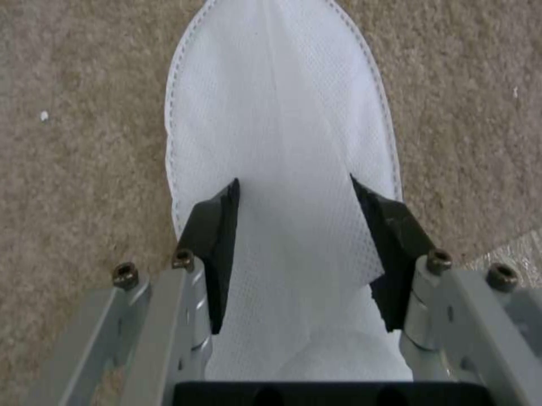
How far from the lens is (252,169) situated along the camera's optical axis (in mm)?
146

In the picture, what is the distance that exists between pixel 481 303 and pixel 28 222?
0.683ft

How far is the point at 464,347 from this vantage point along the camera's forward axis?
0.066m

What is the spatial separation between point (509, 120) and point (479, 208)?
0.045 meters

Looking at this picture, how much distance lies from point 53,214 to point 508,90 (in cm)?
26.6

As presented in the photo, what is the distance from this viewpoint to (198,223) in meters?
0.098

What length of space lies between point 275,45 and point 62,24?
0.455 feet

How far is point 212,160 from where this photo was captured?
5.92 inches

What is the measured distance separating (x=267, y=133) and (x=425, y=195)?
0.090 metres

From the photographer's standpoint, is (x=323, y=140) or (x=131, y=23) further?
(x=131, y=23)

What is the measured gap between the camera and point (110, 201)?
6.09 inches

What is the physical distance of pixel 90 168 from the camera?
0.518 ft

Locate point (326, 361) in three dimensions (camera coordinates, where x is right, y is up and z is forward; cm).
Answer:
(2.7, -6.0, 13.9)

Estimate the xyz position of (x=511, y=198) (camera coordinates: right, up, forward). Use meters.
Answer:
(0.130, 0.002, 0.149)

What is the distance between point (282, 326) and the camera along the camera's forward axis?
0.142 m

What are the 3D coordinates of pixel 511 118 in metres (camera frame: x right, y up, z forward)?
(0.136, 0.036, 0.156)

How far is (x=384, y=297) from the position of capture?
102 millimetres

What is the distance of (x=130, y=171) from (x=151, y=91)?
0.038m

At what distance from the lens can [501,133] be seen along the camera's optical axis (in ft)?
0.507
